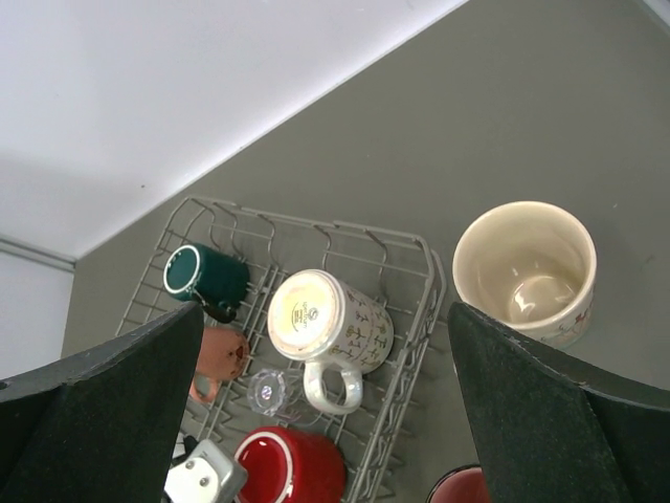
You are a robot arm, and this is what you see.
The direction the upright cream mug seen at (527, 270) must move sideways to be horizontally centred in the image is left.
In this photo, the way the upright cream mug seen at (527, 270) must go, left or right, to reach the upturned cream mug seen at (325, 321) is left.
